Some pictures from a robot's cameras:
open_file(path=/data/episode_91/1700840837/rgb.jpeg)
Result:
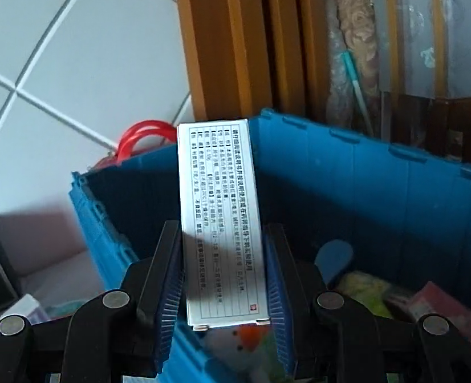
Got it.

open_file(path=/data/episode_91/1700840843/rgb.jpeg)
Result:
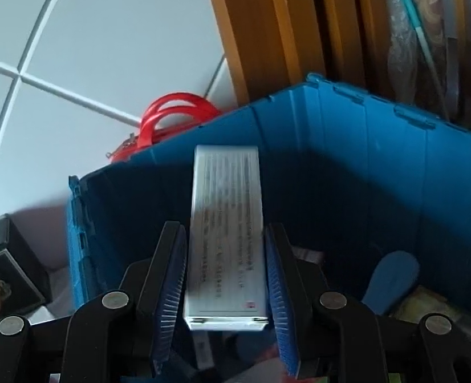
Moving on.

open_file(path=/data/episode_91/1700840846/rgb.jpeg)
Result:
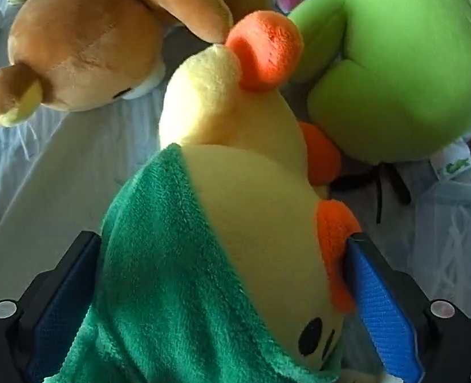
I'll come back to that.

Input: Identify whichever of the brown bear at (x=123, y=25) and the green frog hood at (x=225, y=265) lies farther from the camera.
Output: The brown bear.
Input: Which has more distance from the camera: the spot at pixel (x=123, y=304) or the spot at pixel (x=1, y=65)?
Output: The spot at pixel (x=1, y=65).
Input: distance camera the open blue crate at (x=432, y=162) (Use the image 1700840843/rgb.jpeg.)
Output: 36.1 cm.
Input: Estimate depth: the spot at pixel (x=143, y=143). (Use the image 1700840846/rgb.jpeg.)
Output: 23.2 cm.
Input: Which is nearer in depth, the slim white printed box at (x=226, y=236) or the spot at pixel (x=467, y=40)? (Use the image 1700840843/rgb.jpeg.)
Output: The slim white printed box at (x=226, y=236).
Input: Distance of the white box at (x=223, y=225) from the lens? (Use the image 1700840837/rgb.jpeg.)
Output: 11.4 cm.
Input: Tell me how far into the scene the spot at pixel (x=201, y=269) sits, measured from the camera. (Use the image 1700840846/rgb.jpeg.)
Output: 9.0 cm.
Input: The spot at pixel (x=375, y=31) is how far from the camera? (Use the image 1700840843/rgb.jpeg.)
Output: 83.4 cm.
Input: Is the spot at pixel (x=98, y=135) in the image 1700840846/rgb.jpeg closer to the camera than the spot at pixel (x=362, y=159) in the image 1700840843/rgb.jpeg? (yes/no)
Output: Yes.
